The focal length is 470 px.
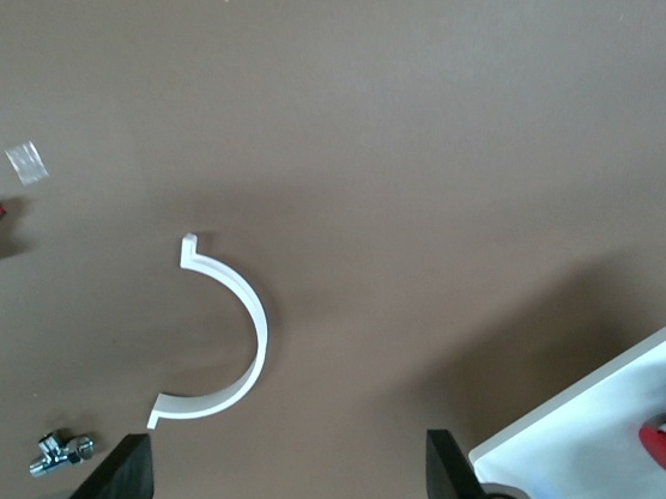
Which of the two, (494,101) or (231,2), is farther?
(494,101)

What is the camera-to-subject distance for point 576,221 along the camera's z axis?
436 mm

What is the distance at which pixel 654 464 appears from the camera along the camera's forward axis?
33.2 centimetres

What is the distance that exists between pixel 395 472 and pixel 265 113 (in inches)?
15.29

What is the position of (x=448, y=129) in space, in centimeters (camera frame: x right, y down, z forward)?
(10.0, -10.3, 40.7)

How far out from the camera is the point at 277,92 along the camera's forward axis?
1.280 feet

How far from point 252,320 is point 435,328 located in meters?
0.177

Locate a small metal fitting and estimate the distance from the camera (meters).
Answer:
(60,454), 0.444 meters

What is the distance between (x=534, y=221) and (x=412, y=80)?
0.171 metres

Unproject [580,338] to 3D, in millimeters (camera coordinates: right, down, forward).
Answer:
(248, 89, 466)

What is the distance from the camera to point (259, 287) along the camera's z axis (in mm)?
430

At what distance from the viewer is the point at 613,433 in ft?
1.047

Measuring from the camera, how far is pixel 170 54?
1.236ft

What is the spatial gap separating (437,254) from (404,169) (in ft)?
0.280

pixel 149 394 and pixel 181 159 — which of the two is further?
pixel 149 394

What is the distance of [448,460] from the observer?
12.6cm

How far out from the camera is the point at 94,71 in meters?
0.375
